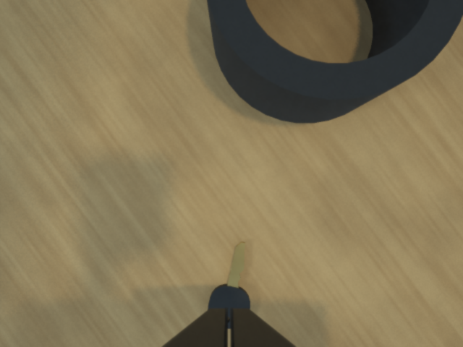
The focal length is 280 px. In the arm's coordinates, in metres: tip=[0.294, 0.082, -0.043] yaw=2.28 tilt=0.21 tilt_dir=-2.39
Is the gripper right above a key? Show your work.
Key: at (231, 289)
Spot straight below the gripper: (230, 278)
Gap right in the picture ≈ 0.002 m
Gap up in the picture ≈ -0.006 m
Picture right, in the arm's axes = (cos(yaw), sin(yaw)) = (cos(2.28), sin(2.28)) = (-0.651, 0.759)
Picture up, in the arm's axes = (-sin(yaw), cos(yaw)) = (-0.759, -0.651)
Move = gap right × picture right + gap up × picture up = 0.002 × (-0.651, 0.759) + (-0.006) × (-0.759, -0.651) = (0.003, 0.005) m
Target = tip + move = (0.294, 0.082) + (0.003, 0.005) = (0.297, 0.087) m
Distance to move = √(0.003² + 0.005²) = 0.006 m
Lined up (within 0.02 m)? 0.006 < 0.02, so yes
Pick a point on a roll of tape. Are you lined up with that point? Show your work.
Roll of tape: at (324, 84)
Spot straight below the gripper: (230, 278)
Gap right in the picture ≈ 0.038 m
Gap up in the picture ≈ 0.092 m
Picture right, in the arm's axes = (cos(yaw), sin(yaw)) = (cos(2.28), sin(2.28)) = (-0.651, 0.759)
Picture up, in the arm's axes = (-sin(yaw), cos(yaw)) = (-0.759, -0.651)
Move = gap right × picture right + gap up × picture up = 0.038 × (-0.651, 0.759) + 0.092 × (-0.759, -0.651) = (-0.095, -0.031) m
Target = tip + move = (0.294, 0.082) + (-0.095, -0.031) = (0.199, 0.051) m
Distance to move = √((-0.095)² + (-0.031)²) = 0.100 m
Lined up (within 0.02 m)? 0.100 ≥ 0.02, so no
